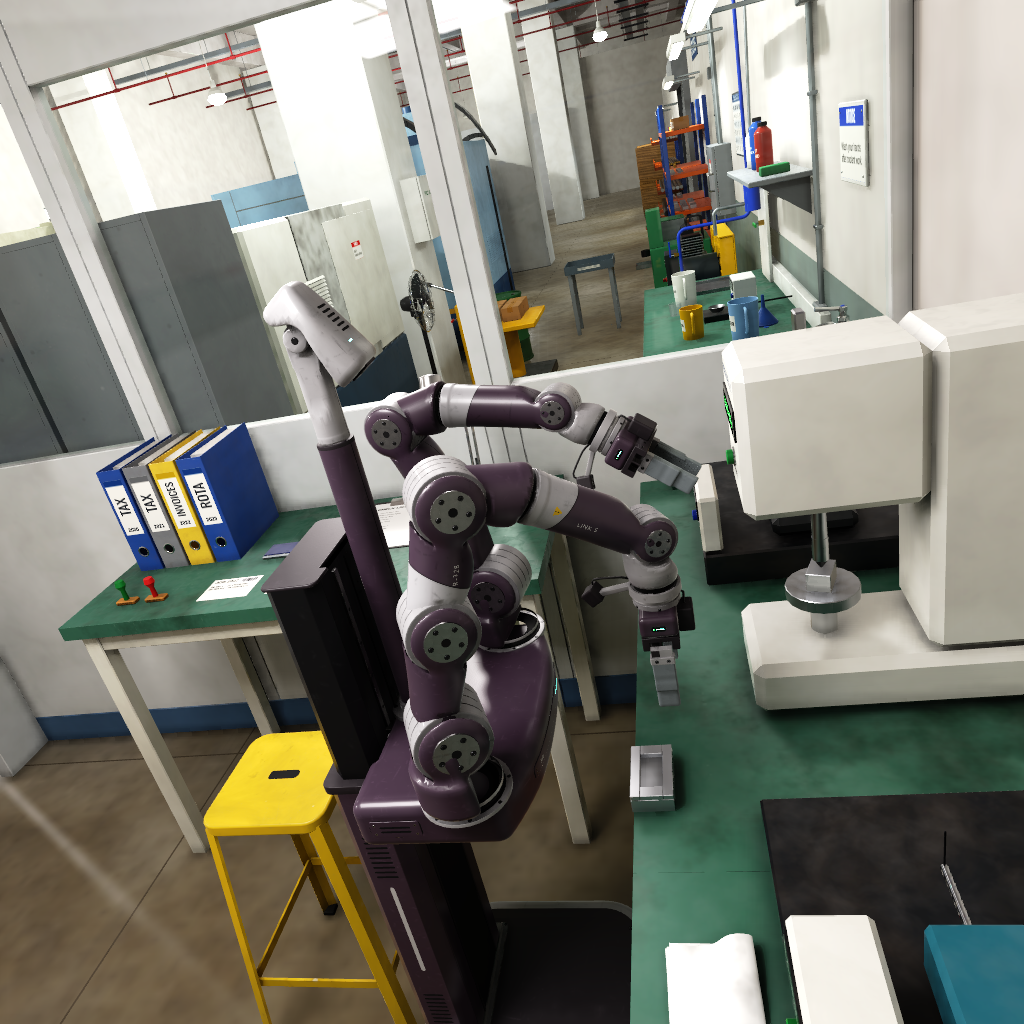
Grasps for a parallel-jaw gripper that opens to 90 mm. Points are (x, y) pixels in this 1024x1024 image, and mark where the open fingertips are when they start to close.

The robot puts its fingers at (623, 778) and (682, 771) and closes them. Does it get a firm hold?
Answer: Yes

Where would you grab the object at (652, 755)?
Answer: [[625, 783], [681, 780]]

